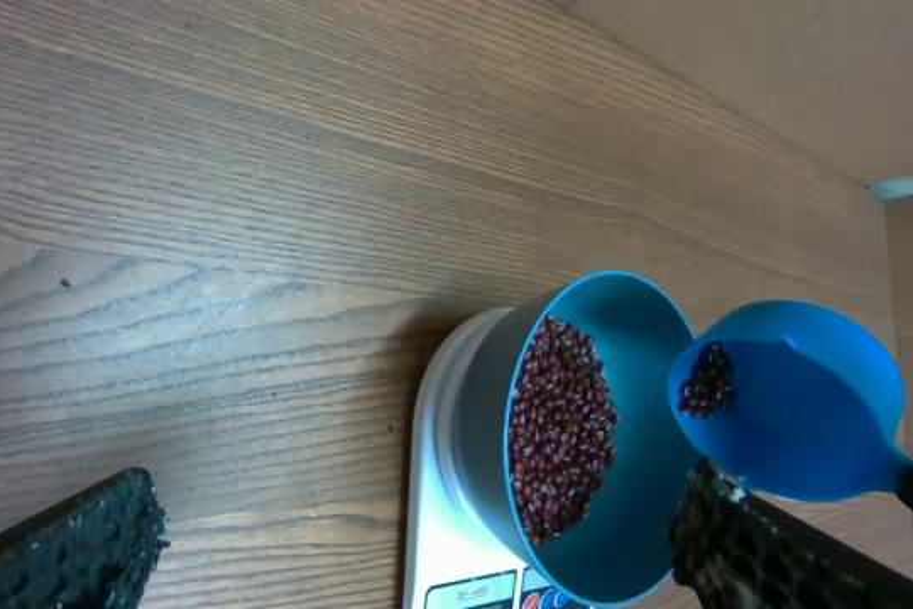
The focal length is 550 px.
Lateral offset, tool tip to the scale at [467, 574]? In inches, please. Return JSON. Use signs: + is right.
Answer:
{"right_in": 0.9}
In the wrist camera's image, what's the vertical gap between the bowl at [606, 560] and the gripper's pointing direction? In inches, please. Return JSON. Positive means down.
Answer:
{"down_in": 7.4}
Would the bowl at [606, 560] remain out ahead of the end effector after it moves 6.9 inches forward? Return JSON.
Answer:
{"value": false}
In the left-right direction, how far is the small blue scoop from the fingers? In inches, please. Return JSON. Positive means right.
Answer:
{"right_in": 6.4}
